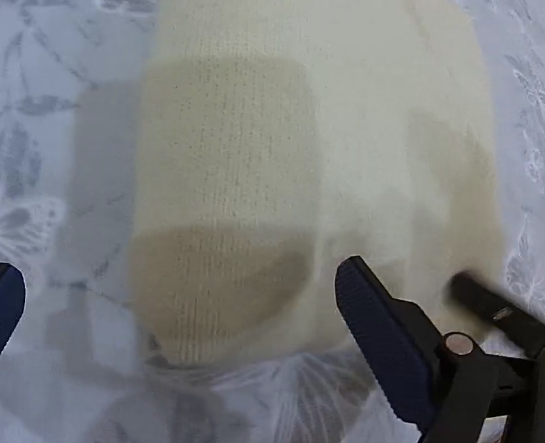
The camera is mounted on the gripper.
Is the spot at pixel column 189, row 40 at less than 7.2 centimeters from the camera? nope
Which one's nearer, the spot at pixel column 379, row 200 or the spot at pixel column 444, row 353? Checking the spot at pixel column 379, row 200 against the spot at pixel column 444, row 353, the one with less depth is the spot at pixel column 444, row 353.
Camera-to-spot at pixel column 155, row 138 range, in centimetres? Seen from the camera, the spot at pixel column 155, row 138 lies at a depth of 12.8 centimeters.
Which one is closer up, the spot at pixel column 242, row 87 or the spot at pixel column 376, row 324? Looking at the spot at pixel column 242, row 87 and the spot at pixel column 376, row 324, the camera sits closer to the spot at pixel column 376, row 324.
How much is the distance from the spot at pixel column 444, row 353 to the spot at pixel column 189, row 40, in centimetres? Going straight from the spot at pixel column 444, row 353 to the spot at pixel column 189, row 40 covers 12.6 centimeters.
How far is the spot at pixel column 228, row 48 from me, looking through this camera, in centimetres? The distance between the lens and the spot at pixel column 228, row 48 is 13.1 centimeters.
